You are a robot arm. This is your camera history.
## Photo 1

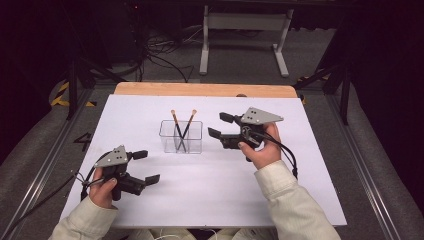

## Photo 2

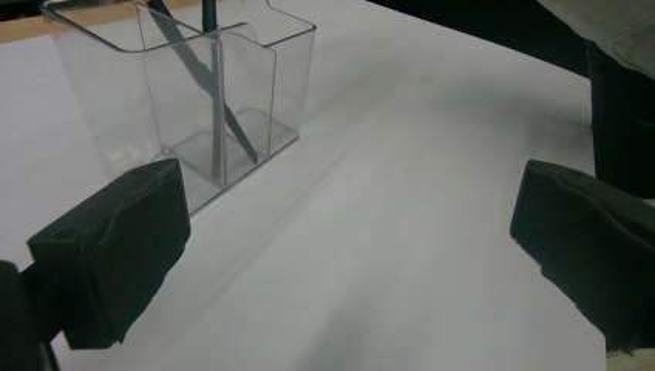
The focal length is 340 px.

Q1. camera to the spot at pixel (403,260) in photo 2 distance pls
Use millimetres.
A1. approx. 199 millimeters

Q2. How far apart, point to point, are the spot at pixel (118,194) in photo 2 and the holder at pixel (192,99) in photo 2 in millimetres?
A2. approx. 99 millimeters

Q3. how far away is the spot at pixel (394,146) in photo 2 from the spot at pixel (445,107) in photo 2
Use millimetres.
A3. approx. 107 millimeters

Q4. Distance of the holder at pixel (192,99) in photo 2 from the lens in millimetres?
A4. approx. 154 millimeters

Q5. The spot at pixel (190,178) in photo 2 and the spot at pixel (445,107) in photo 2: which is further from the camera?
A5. the spot at pixel (445,107) in photo 2

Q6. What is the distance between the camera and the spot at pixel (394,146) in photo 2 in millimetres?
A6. approx. 284 millimeters

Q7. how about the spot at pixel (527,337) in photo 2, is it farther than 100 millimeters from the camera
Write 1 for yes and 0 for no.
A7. 1

